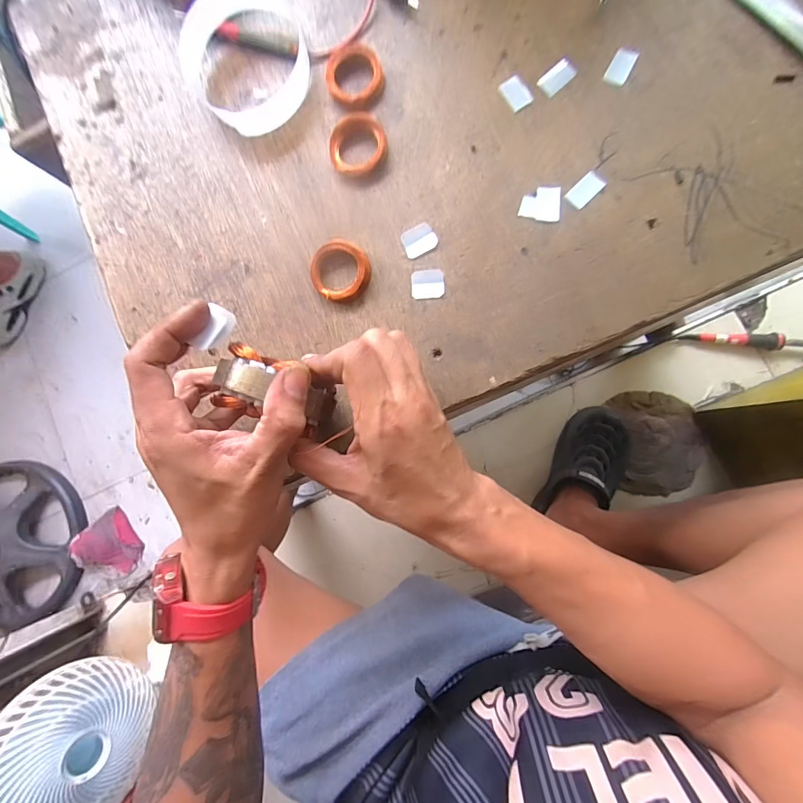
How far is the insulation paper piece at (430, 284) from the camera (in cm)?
30.1
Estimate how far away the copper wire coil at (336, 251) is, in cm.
30.8
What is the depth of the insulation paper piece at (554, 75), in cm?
29.8
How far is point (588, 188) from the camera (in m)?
0.287
